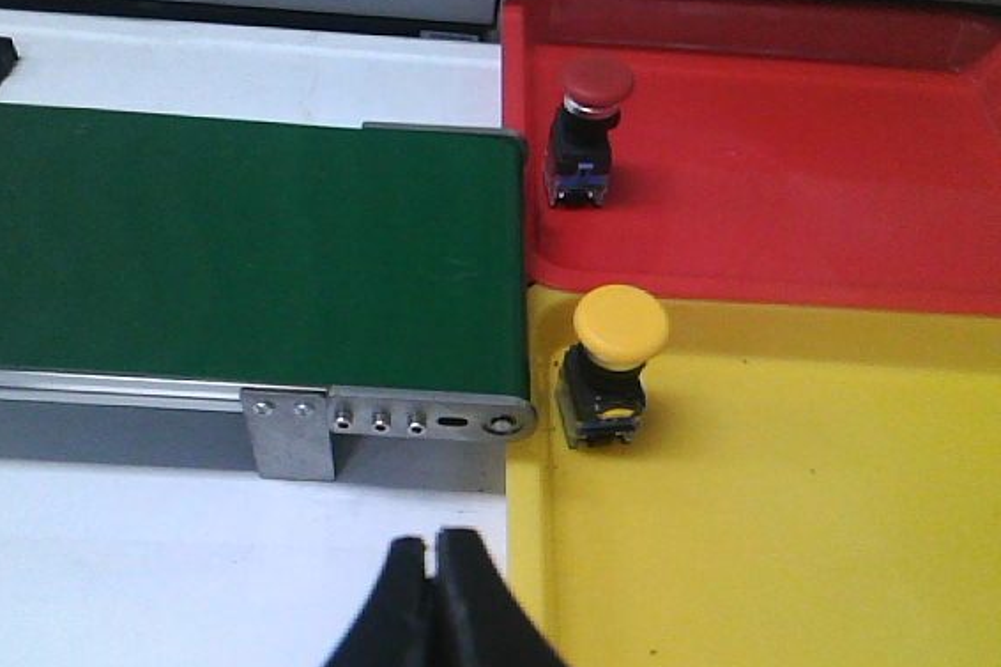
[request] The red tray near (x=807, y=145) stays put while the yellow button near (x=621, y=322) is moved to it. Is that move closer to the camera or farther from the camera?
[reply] Farther
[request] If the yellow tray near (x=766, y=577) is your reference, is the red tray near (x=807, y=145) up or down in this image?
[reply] Up
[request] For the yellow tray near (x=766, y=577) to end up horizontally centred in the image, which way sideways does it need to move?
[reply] Left
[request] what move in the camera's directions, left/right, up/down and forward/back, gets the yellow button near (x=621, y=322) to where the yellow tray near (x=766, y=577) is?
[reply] 0.063 m right; 0.104 m down; 0.019 m forward
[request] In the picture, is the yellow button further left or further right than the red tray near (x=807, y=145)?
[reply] Left
